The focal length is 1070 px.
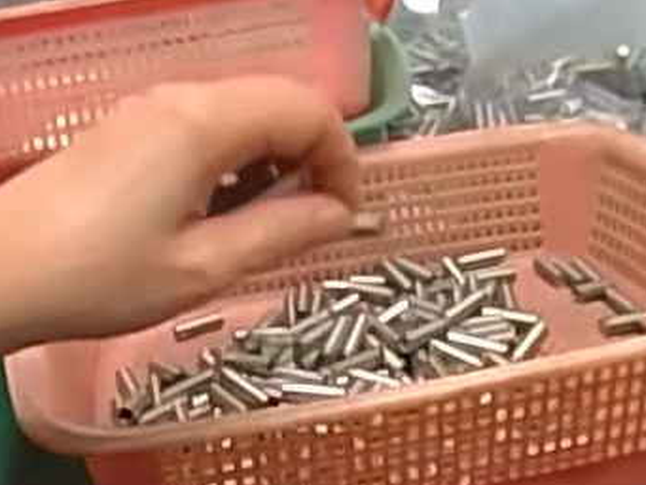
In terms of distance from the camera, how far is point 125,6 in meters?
0.479

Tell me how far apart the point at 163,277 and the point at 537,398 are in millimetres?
145

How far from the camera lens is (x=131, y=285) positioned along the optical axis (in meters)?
0.270

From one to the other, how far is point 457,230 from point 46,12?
0.229m

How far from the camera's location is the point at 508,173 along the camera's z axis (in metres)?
0.543

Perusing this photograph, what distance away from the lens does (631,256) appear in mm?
520

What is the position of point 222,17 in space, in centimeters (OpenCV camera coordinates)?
(-4.7, -10.6, 49.8)

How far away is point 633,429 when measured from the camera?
378 millimetres

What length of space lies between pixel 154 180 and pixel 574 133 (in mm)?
325

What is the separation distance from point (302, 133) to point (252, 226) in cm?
2.9

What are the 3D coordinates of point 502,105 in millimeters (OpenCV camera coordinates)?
(97, -74, 572)

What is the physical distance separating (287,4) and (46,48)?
0.375 ft

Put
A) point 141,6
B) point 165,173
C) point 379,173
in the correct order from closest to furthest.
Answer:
point 165,173, point 141,6, point 379,173

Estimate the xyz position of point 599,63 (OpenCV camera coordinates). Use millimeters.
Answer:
(147, -95, 560)

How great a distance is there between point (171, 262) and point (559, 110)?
0.335 meters

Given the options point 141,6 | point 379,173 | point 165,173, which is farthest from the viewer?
point 379,173

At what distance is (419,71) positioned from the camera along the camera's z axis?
0.678m

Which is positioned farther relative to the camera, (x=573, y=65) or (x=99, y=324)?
(x=573, y=65)

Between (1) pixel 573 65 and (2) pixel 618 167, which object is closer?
(2) pixel 618 167

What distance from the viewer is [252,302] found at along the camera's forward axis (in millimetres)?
530

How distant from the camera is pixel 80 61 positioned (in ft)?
1.625

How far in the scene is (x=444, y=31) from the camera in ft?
2.260

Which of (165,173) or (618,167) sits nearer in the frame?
(165,173)
